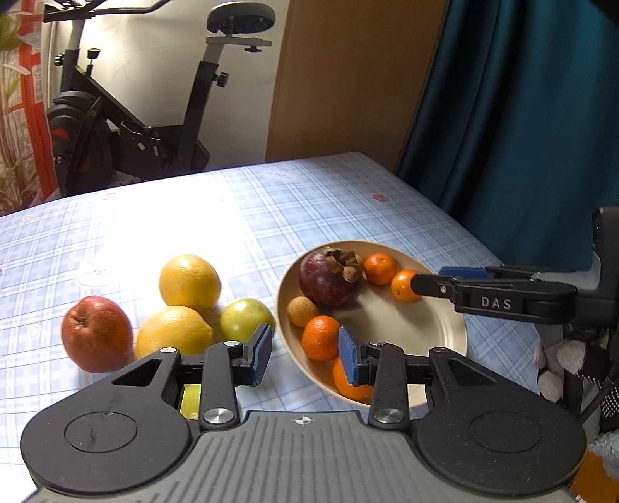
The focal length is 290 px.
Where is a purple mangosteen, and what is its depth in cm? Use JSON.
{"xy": [329, 279], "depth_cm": 25.4}
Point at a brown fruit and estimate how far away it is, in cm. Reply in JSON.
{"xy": [303, 311], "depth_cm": 25.3}
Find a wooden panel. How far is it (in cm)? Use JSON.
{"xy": [348, 77], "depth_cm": 51.8}
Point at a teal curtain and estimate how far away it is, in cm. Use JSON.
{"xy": [522, 115], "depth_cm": 35.4}
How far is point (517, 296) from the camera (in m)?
0.14
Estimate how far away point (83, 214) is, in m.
0.33
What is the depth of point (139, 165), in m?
0.95
